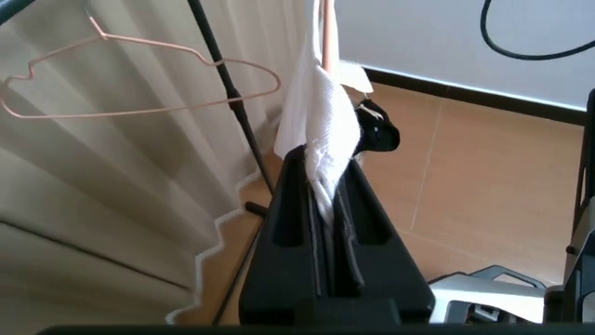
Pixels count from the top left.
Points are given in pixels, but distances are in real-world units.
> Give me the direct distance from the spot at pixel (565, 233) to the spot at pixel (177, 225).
roughly 156.4 cm
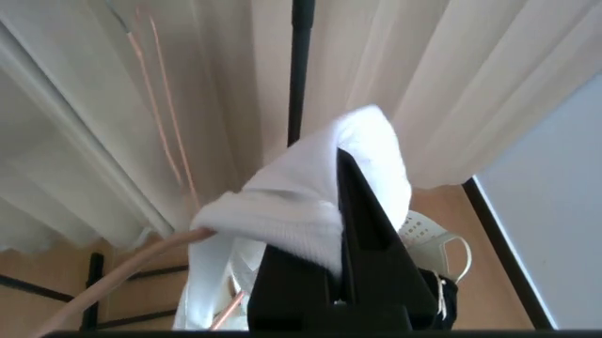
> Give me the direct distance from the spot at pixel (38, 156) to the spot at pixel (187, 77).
roughly 41.1 cm
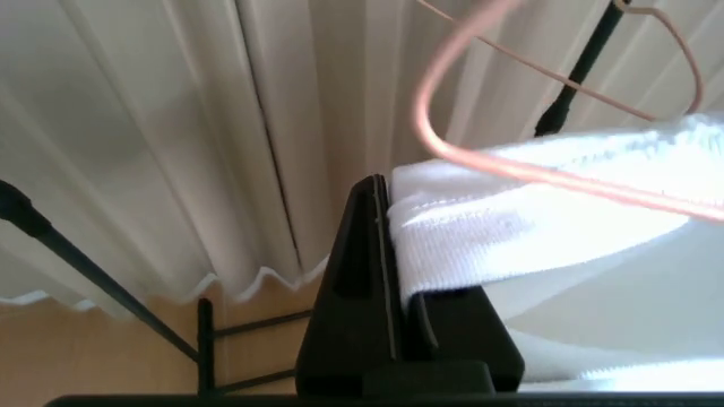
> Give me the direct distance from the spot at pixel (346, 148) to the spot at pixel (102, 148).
roughly 48.8 cm
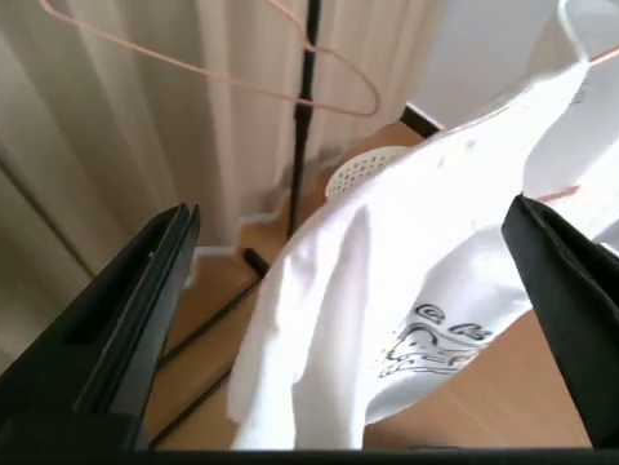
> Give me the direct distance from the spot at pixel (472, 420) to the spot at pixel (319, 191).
roughly 97.8 cm
